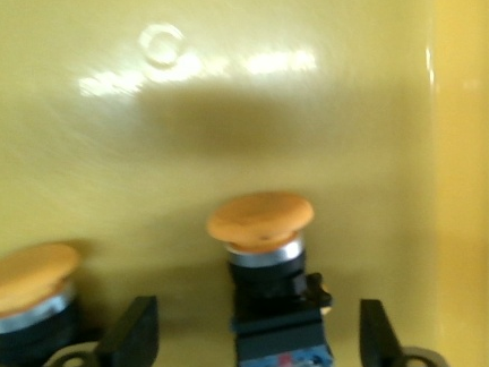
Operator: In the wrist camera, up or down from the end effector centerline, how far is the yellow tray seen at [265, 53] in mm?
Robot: up 99mm
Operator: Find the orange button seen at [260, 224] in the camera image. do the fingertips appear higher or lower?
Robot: lower
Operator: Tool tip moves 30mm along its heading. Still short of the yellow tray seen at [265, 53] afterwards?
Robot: nope
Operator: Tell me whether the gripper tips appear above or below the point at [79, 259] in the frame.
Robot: below
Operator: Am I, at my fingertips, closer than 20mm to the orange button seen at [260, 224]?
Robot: nope
